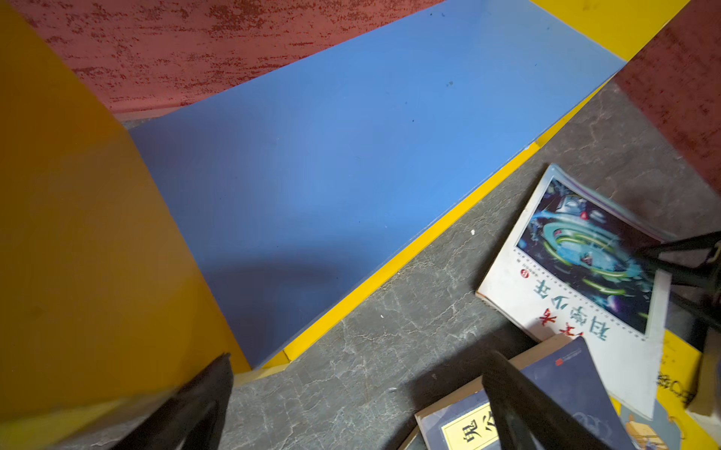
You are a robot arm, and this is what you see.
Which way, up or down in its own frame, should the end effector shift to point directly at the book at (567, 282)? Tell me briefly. It's down.
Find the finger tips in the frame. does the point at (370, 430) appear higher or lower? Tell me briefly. In the frame, the point at (370, 430) appears lower than the finger tips.
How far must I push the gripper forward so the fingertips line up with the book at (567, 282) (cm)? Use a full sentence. The remaining forward travel before the fingers are even with the book at (567, 282) is 19.2 centimeters.
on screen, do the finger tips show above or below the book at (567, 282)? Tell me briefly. The finger tips appear below the book at (567, 282) in the image.
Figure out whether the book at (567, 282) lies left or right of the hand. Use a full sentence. With respect to the fingers, the book at (567, 282) is located on the right.
